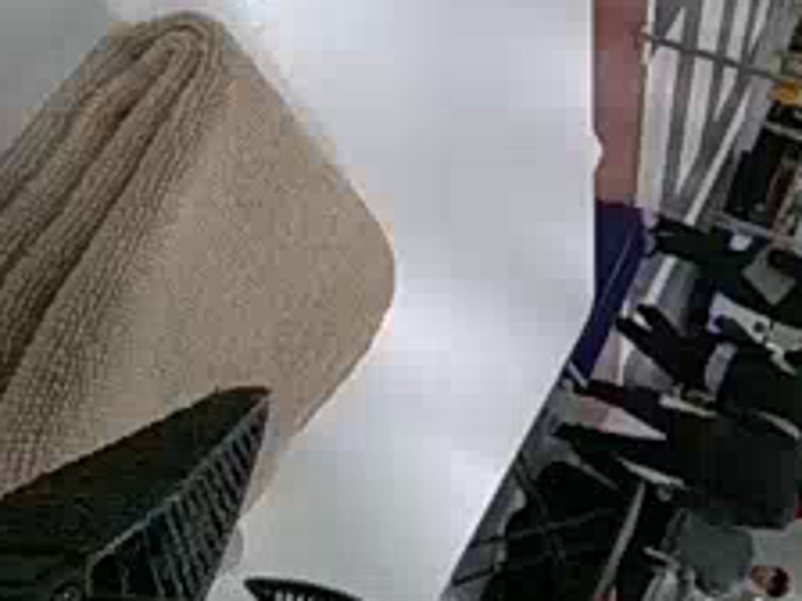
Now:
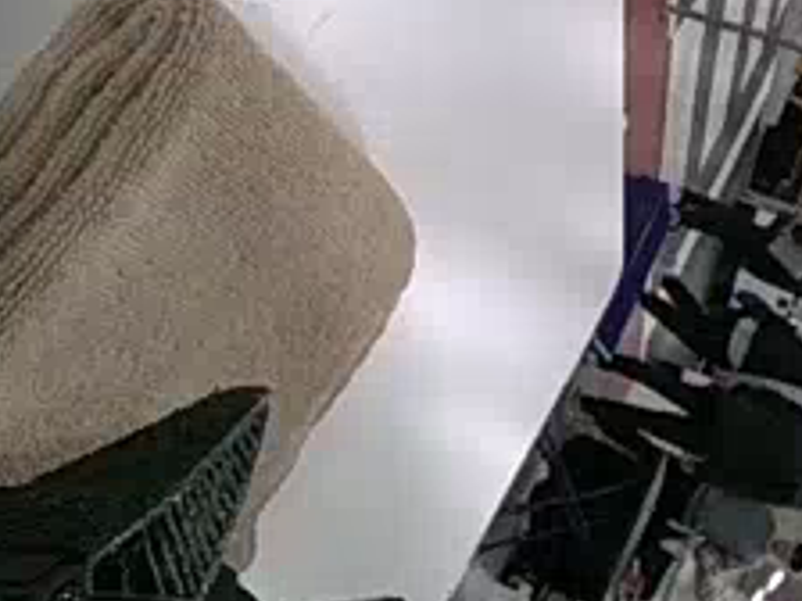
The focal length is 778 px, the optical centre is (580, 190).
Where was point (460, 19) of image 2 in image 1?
[436, 53]
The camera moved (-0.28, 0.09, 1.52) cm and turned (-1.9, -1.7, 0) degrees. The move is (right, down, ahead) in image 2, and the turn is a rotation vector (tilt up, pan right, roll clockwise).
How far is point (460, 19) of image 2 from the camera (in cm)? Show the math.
Same point in image 1: (436, 53)
Lens distortion: small
Without the rotation = (436, 53) rotated by (1.9, 1.7, 0) degrees = (459, 27)
Shift in y = 27 − 19 = 8 px, too small to triangulate
Estimated depth ≈ 39.2 cm
